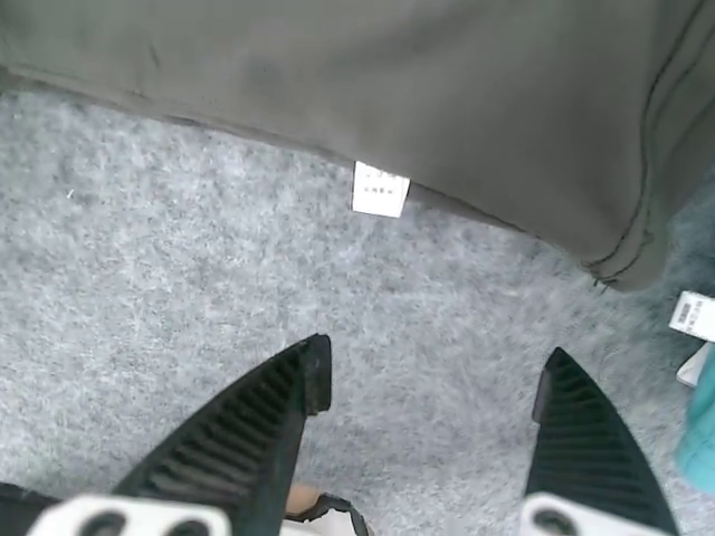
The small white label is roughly 1.6 centimetres across.
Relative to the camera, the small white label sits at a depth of 14.9 centimetres.
